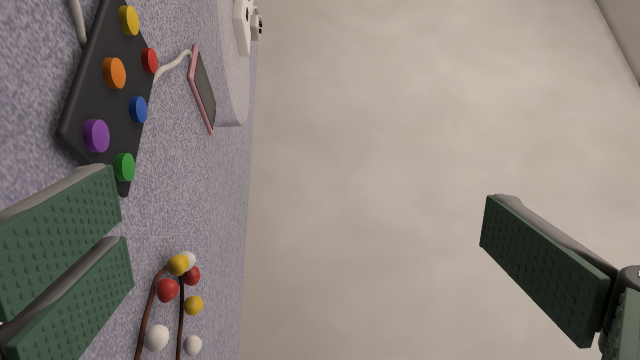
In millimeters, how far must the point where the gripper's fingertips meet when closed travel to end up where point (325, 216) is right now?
1373

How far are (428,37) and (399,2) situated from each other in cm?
29.7

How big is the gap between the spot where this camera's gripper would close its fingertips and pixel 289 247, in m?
1.332

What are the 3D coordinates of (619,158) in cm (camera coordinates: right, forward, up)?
(134.9, 170.7, 9.7)

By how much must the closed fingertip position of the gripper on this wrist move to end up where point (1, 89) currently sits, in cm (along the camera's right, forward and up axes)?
(-18.5, 5.2, 7.4)

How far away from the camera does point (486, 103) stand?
1826 millimetres

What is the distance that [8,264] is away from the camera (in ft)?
0.347

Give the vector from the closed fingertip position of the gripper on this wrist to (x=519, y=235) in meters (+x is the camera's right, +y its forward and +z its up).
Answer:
(0.084, -0.025, -0.002)

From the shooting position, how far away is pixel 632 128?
1784mm

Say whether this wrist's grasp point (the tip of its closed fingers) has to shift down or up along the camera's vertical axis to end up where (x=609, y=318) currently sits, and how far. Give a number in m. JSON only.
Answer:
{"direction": "down", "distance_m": 0.021}

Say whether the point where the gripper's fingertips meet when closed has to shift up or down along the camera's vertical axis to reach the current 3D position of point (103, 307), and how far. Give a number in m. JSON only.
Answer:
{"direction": "down", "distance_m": 0.031}

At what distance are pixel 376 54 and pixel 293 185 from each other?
0.855 m

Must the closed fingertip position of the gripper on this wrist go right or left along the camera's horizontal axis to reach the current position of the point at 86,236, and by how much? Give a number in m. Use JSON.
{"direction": "left", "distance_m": 0.082}

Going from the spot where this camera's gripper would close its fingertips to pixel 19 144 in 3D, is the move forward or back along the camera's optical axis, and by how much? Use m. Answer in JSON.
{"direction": "forward", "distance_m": 0.066}

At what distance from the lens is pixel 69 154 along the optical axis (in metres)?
0.291

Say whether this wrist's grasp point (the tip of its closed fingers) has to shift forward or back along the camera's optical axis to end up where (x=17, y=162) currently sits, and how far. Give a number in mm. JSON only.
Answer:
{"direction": "forward", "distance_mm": 64}

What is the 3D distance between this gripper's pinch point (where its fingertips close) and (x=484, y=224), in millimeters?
82

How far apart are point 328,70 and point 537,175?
3.529 feet

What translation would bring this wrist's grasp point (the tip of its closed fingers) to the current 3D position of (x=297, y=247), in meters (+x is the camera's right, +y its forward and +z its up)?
(-0.082, 1.305, -0.243)

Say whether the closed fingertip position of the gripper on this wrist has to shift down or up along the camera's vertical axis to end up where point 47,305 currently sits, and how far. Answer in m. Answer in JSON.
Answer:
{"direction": "down", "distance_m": 0.021}
